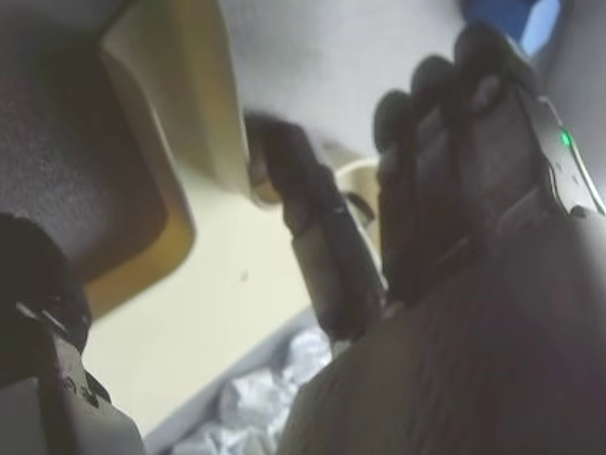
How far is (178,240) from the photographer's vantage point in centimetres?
17.8

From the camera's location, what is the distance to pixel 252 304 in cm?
24.2

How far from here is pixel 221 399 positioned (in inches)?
10.62

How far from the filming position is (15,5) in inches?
4.71

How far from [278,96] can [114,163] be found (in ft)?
0.205

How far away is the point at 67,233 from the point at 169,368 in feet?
0.303

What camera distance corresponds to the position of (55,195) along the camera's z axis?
0.151m

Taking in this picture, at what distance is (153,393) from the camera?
0.230m

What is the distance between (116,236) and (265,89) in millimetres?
71

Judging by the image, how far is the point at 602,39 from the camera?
0.311 meters

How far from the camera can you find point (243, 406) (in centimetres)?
26.4

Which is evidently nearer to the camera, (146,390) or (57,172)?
(57,172)

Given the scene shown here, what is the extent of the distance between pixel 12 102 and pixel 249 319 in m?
0.145

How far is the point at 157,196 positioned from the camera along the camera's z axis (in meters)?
0.173

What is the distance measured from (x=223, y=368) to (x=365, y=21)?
17.9 cm

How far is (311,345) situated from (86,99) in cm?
19.2

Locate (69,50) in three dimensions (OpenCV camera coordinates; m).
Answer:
(-0.057, -0.044, 0.132)

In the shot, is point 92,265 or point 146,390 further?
point 146,390

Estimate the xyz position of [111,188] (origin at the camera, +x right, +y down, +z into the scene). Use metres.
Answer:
(-0.057, -0.012, 0.161)

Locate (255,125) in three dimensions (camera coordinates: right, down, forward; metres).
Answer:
(-0.017, -0.038, 0.187)
